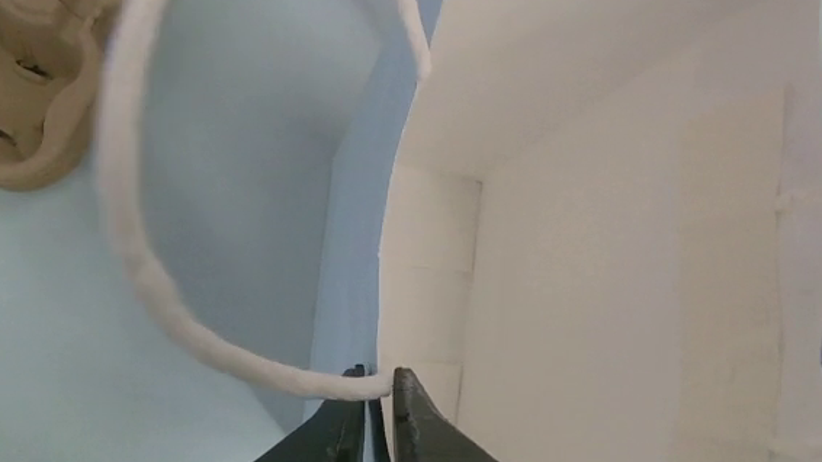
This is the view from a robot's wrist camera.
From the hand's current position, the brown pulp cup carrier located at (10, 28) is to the left.
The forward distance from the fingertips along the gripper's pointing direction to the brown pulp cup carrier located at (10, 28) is 24.0 cm.
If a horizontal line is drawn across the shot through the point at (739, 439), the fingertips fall above it.
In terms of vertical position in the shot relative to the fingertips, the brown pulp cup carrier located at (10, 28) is further up.
